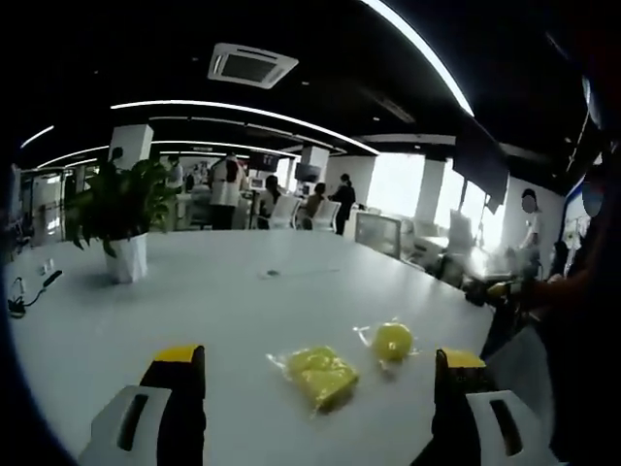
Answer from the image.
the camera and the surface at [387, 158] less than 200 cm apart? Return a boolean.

false

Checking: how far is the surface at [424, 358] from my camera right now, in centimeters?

~34.8 cm

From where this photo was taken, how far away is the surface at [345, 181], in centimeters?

~361.3 cm

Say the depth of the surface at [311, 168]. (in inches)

~143.1 in

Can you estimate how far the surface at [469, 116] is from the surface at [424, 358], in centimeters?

~106.6 cm

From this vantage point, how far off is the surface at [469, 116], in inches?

~25.1 in

